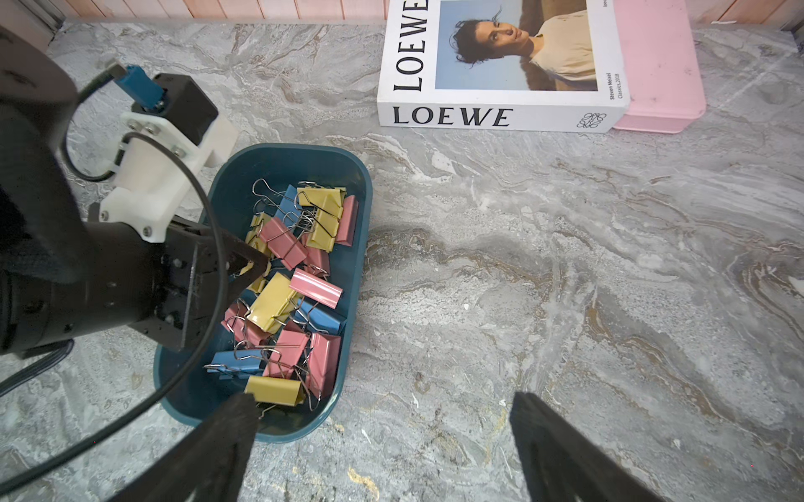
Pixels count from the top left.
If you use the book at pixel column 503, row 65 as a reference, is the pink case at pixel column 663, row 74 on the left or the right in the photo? right
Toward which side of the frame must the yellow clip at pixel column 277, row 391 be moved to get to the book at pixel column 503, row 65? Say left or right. right
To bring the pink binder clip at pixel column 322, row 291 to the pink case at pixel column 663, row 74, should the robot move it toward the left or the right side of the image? right
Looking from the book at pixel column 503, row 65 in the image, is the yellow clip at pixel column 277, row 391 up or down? down
